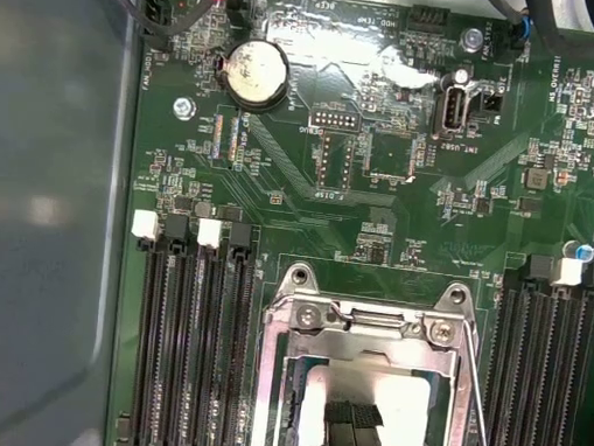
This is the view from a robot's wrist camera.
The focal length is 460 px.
Distance of the point at x=320, y=2 from the lens in inches? Return JSON.
Answer: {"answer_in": 6.4}
Where along the depth axis is the cpu seen at x=406, y=397, counting from the camera in inches? Return JSON.
Answer: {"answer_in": 6.1}
Work out how far the round coin battery seen at x=254, y=71 is from the camera's viewpoint. (Unit: inches) Return JSON.
Answer: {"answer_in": 6.2}
